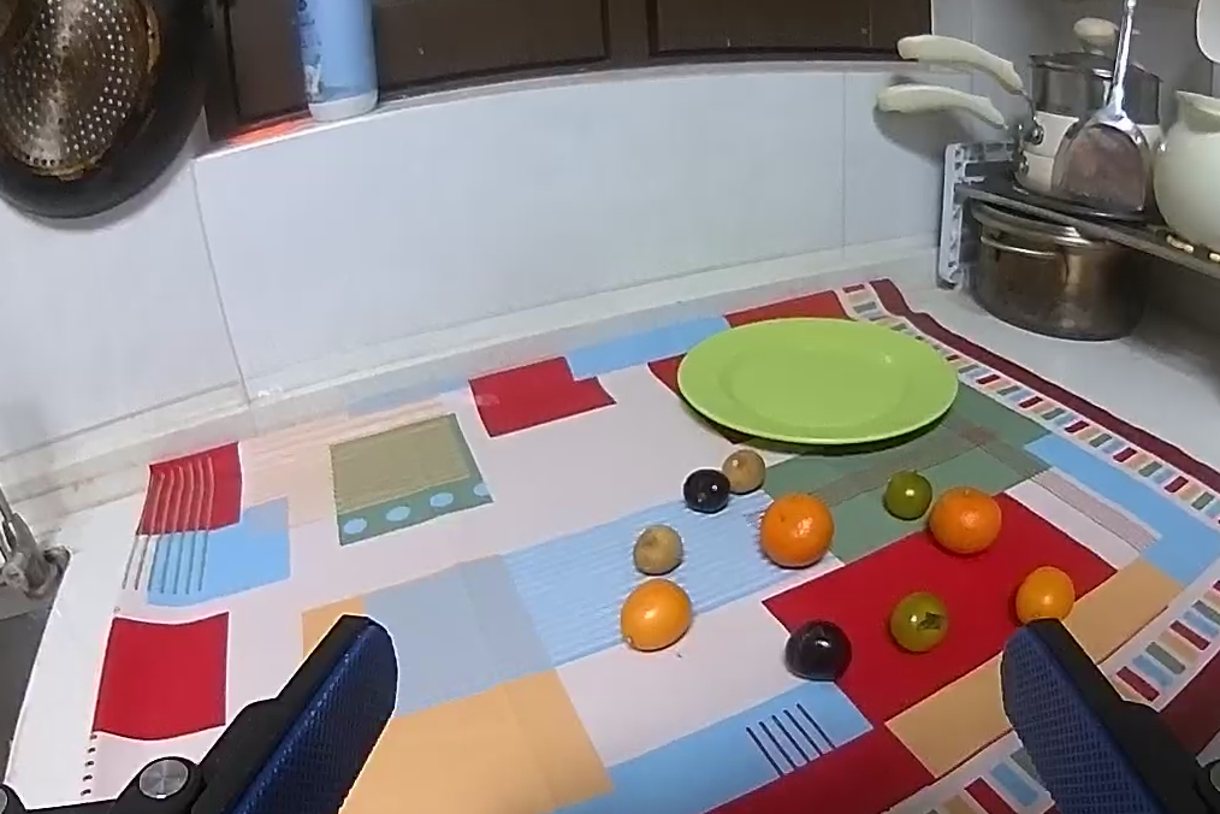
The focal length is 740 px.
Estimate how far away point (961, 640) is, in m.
0.347
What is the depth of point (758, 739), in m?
0.304
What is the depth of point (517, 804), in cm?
27.4
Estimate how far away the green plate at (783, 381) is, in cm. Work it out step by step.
Actual size ~ 22.0 cm
Edge pixels: (677, 376), (955, 387)
Size in the image = sqrt((955 - 677)**2 + (387 - 376)**2) = 278 px
Distance from the camera = focal length * actual size / size in the image = 740 * 22.0 / 278 = 58.6 cm
